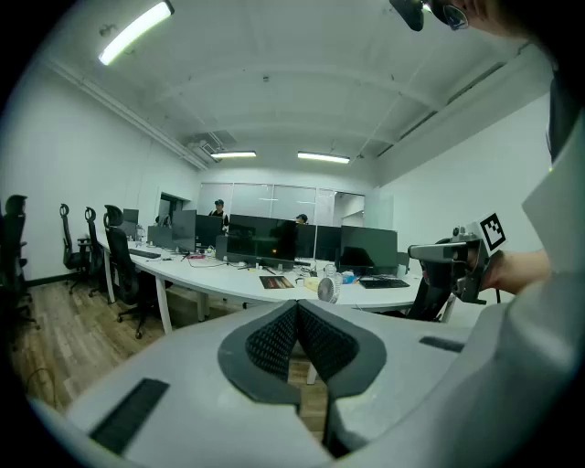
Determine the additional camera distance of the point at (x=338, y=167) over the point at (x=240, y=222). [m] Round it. 2.5 metres
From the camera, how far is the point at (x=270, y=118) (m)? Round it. 2.7 metres
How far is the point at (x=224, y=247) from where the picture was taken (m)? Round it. 1.3 metres
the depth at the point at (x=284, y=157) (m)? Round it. 3.7 metres
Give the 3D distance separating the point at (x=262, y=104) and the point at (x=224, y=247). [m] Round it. 3.0 metres
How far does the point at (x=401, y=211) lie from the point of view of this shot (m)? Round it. 2.5 metres
